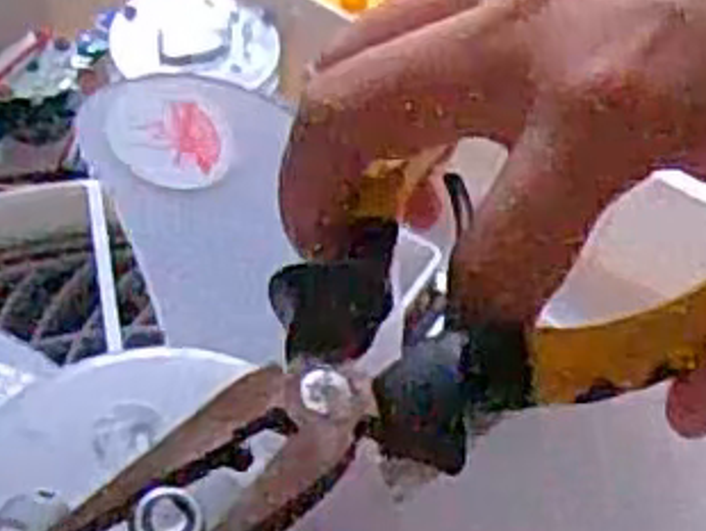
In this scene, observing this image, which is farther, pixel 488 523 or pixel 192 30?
pixel 192 30

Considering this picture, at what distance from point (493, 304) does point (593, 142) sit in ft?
0.112

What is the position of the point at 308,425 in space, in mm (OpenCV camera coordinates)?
(-8, 28, 228)

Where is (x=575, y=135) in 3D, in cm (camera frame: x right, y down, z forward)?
(3.9, -2.3, 22.9)

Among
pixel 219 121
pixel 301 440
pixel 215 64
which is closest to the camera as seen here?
pixel 301 440

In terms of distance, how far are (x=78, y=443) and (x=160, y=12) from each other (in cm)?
17.8

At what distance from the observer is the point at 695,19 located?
0.223 meters

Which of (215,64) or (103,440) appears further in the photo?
(215,64)

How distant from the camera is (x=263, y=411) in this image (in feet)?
0.753

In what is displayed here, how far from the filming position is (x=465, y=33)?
0.792 feet

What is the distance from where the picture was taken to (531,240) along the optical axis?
0.236 meters

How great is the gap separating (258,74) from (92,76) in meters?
0.049

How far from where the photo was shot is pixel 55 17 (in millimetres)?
381

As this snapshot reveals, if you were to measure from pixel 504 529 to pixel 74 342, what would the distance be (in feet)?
0.457

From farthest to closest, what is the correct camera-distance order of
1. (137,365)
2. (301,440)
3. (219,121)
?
(219,121) → (137,365) → (301,440)

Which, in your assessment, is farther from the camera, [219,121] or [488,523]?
[219,121]

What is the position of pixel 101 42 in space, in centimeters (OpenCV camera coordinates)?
(-7.5, -6.7, 38.1)

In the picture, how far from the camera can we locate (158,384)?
9.78 inches

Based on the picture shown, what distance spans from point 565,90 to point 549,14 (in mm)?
16

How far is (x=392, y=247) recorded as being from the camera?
253 millimetres

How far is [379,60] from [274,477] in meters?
0.082

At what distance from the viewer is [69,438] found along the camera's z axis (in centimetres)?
24.3

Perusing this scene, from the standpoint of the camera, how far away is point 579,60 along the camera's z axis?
0.742 ft
